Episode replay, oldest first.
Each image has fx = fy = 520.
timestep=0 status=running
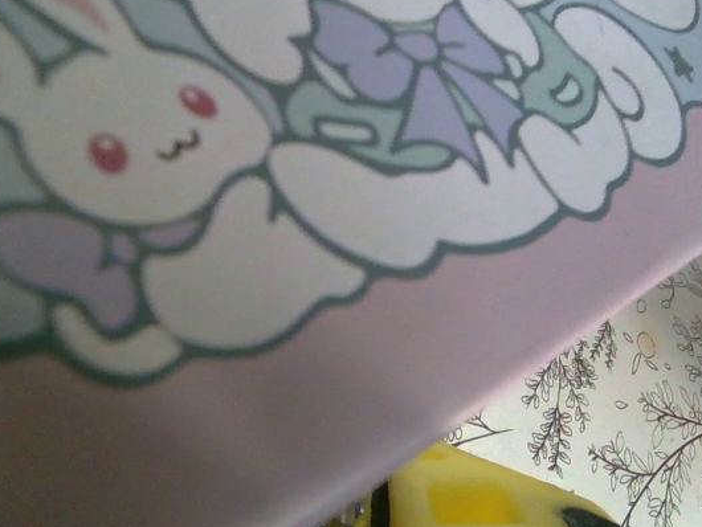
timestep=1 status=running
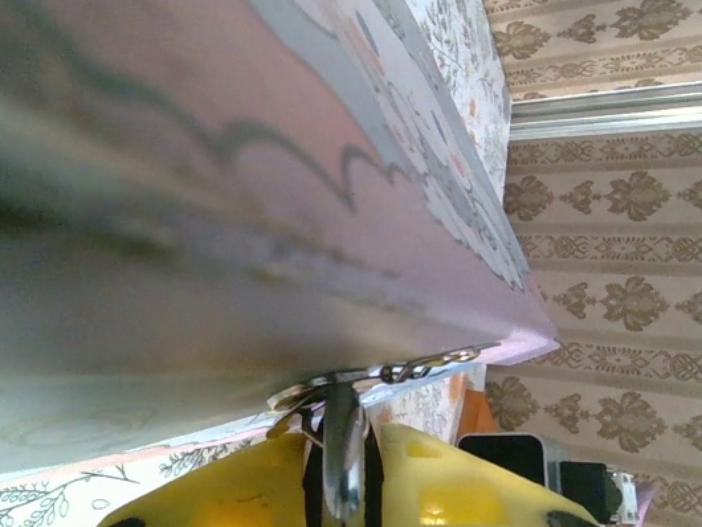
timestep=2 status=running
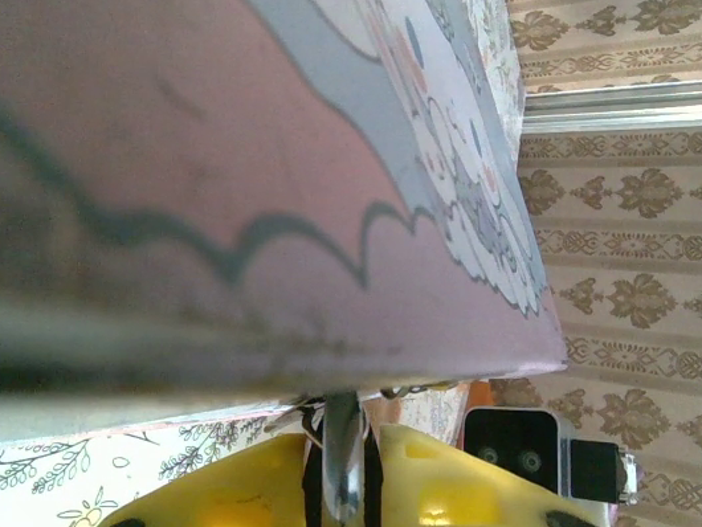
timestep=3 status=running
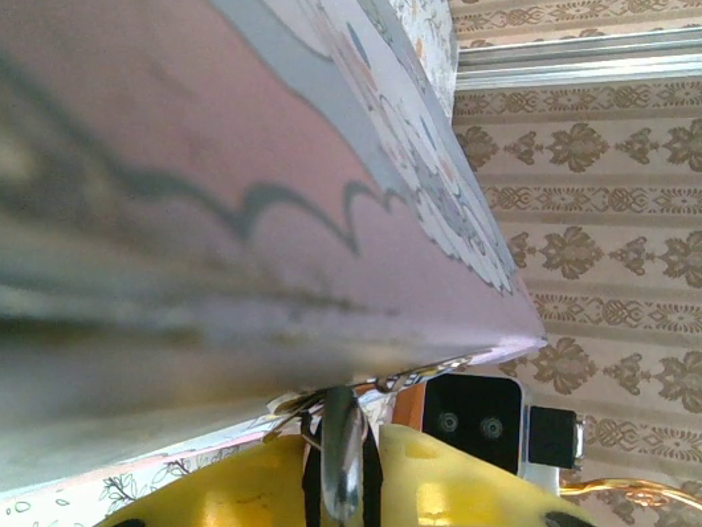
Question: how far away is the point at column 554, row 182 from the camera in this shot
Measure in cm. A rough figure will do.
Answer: 68cm

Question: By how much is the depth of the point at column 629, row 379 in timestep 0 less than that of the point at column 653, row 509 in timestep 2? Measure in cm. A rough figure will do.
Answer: 40cm

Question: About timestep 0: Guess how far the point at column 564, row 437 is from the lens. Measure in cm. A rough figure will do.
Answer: 14cm

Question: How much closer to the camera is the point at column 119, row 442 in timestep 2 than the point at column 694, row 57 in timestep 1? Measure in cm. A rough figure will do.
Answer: 46cm

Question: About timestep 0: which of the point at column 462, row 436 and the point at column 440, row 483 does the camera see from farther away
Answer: the point at column 462, row 436

